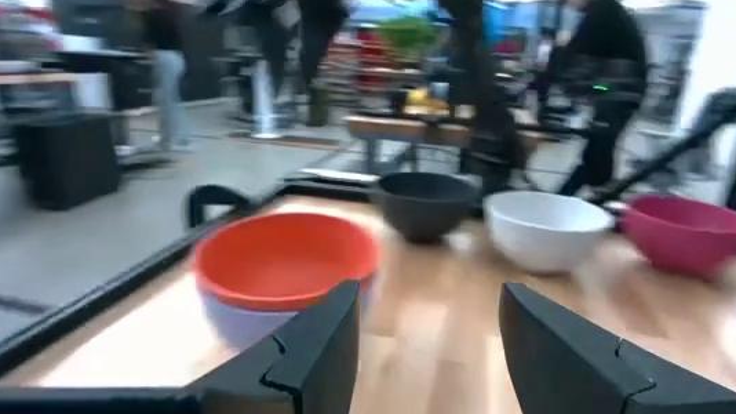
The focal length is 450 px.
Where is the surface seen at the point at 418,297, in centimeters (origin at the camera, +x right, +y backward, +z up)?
(5.6, -48.6, -10.0)

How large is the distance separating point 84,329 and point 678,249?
0.65m

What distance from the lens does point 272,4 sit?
403 millimetres

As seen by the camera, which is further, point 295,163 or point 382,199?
point 295,163

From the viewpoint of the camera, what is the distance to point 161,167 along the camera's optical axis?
4341 millimetres

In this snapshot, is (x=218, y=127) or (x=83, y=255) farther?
(x=218, y=127)

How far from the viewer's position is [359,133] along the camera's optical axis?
6.242 feet

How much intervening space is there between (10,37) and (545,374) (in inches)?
169.54

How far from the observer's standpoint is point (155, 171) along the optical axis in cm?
418.1

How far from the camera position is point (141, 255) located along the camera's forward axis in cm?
261.2

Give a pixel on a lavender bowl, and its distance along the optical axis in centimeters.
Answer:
(251,318), 28.5 centimeters

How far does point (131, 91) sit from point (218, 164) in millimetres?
960

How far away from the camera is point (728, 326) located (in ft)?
1.45

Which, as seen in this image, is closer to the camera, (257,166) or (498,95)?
(498,95)

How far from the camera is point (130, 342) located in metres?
0.40

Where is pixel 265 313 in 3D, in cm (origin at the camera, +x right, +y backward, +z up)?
(-6.4, -28.2, -6.7)

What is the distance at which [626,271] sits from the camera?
0.56 m

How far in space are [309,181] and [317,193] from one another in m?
0.05
